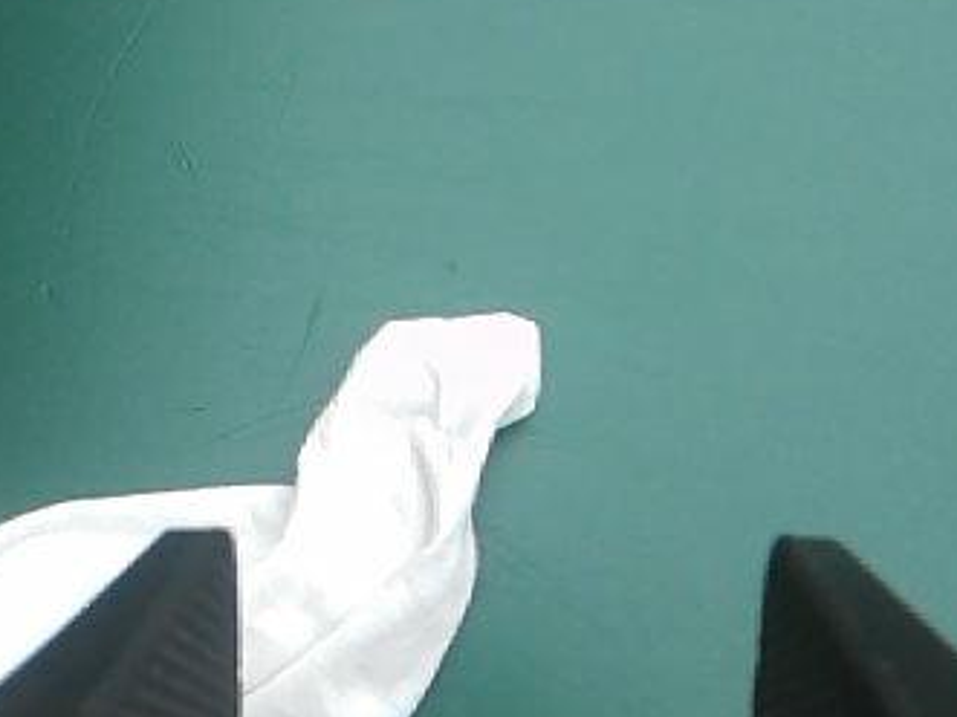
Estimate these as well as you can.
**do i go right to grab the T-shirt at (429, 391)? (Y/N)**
N

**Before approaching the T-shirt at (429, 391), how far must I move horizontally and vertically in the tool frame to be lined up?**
16 millimeters to the left, 82 millimeters down

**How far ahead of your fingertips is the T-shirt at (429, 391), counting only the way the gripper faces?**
215 millimeters

